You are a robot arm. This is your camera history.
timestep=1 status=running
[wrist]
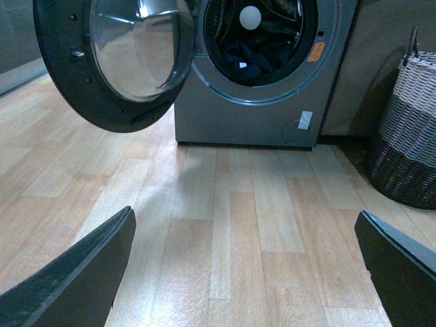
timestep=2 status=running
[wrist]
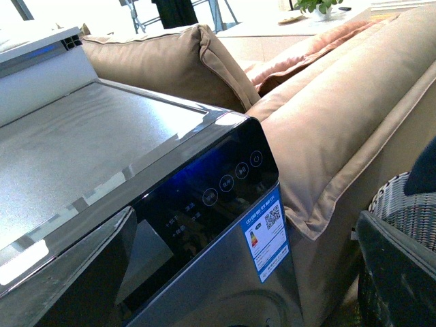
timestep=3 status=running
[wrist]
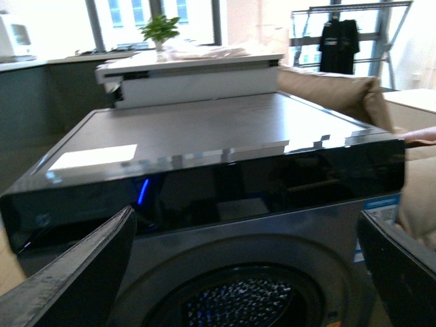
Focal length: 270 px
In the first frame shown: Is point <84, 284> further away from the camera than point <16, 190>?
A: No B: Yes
A
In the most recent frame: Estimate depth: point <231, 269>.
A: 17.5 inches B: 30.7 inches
A
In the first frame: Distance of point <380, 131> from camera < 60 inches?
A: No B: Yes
B
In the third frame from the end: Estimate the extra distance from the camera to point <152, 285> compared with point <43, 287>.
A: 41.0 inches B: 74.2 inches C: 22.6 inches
C
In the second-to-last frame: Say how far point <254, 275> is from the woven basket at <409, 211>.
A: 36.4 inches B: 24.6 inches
B
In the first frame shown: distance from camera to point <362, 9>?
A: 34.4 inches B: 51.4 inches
A
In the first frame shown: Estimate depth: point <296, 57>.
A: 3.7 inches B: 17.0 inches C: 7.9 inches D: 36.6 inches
D
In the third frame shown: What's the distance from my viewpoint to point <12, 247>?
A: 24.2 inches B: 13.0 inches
B
